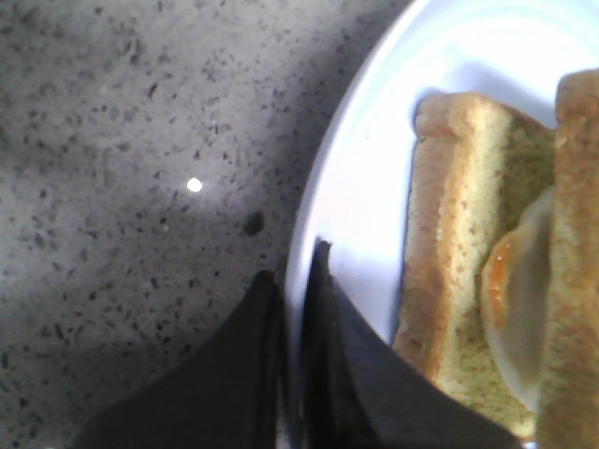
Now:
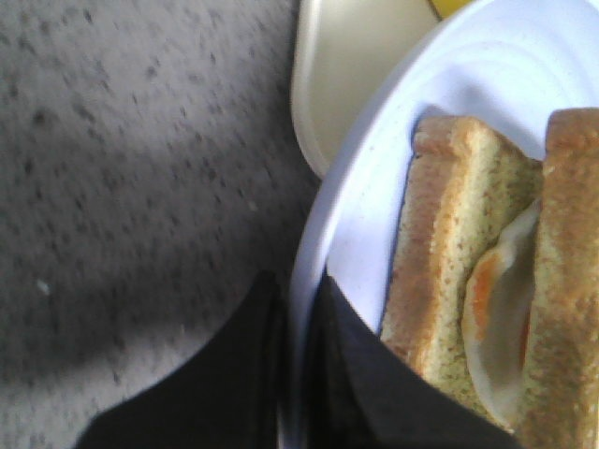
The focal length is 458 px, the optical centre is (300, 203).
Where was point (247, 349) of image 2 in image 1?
on the gripper
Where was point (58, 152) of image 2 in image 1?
out of view
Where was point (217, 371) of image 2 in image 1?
on the gripper
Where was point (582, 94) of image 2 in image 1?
out of view
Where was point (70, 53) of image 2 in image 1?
out of view
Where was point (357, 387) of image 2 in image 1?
on the gripper
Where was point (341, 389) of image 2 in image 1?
on the gripper
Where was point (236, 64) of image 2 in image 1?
out of view
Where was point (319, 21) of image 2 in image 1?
out of view
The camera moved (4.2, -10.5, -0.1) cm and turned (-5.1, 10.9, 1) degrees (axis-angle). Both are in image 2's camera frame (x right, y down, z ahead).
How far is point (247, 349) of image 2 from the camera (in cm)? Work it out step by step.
Same point in image 1: it moves with the camera, so can't triangulate
Depth ≈ 8.1 cm
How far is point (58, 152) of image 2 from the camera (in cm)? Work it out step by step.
Same point in image 1: out of view, so can't triangulate
Depth ≈ 13.2 cm
